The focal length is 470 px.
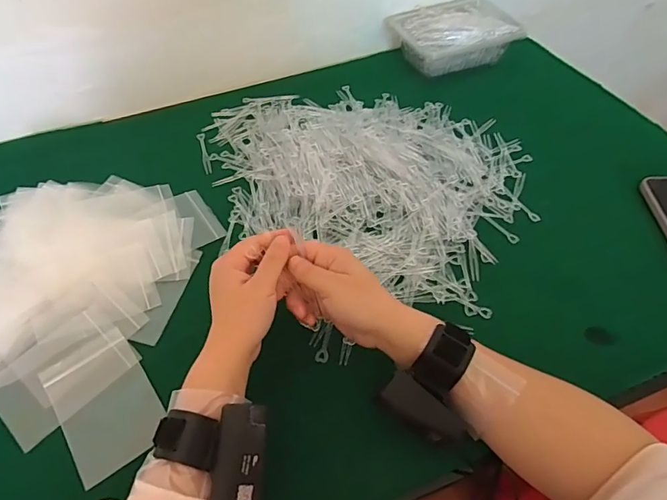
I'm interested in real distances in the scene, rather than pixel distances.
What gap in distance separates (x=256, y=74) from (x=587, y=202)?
0.482 m

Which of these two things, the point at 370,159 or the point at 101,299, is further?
the point at 370,159

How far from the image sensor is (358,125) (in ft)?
2.084

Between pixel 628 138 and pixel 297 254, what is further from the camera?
pixel 628 138

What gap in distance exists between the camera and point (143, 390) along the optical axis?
1.379ft

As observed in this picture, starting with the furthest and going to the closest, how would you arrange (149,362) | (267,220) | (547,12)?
(547,12) → (267,220) → (149,362)

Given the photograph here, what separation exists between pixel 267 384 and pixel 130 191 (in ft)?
0.924

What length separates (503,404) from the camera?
0.373 m

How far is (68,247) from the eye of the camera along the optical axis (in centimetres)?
48.4

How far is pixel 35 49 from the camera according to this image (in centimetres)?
58.1

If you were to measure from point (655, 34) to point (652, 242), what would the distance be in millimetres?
871

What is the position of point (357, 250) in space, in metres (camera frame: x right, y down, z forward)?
(0.025, 0.001, 0.517)

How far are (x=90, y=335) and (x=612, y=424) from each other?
1.484 ft

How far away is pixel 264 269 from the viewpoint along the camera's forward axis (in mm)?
399

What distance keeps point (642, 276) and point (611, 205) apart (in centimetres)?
9.5

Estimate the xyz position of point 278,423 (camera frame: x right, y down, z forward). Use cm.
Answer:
(-6.1, 18.8, 50.3)

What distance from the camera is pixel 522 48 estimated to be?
0.753 metres

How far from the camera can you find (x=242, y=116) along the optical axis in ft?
2.205

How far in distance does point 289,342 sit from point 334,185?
0.193 metres

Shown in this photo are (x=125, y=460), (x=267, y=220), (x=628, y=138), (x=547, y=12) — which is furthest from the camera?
(x=547, y=12)

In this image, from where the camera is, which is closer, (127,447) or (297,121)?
(127,447)

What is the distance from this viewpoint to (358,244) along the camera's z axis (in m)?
0.523

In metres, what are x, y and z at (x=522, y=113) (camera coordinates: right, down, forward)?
(0.263, -0.191, 0.676)
